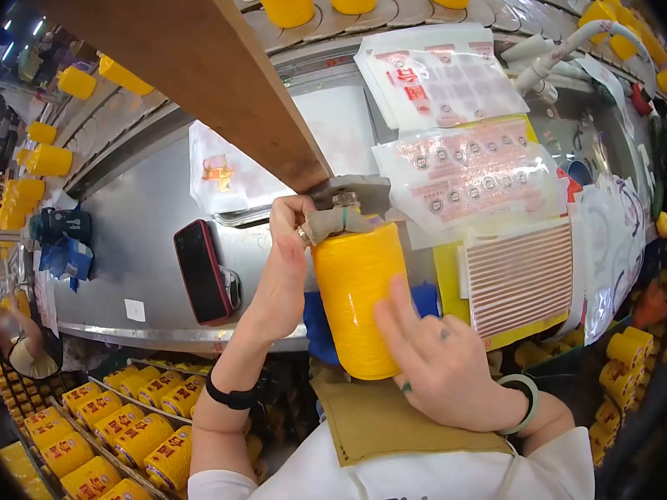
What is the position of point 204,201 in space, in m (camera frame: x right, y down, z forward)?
(-0.213, -0.079, 0.379)

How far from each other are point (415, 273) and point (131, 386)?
0.846 metres

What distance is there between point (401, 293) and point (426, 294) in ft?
0.519

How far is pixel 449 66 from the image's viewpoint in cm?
31.9

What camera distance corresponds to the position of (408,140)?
1.068ft

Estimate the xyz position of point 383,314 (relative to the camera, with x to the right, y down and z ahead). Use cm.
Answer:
(4.3, 5.6, 21.4)

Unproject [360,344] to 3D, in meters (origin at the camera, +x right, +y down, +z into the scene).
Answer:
(0.026, 0.091, 0.233)

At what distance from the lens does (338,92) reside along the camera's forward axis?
1.161 ft

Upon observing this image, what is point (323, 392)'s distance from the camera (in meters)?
0.298

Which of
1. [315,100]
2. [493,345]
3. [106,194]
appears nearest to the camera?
[493,345]

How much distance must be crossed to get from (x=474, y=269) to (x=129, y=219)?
0.682 metres

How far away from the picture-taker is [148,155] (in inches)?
17.42

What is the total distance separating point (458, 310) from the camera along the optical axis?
12.81 inches

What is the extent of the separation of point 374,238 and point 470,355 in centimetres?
13.6

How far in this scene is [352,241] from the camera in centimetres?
21.8

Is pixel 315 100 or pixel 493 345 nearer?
pixel 493 345

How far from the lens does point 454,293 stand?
32.7 cm

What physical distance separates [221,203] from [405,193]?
0.279 meters

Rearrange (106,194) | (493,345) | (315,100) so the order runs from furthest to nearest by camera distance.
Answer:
1. (106,194)
2. (315,100)
3. (493,345)

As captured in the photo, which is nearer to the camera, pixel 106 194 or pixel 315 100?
pixel 315 100

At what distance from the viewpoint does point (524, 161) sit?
0.304m

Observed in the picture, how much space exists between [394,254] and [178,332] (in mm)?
436
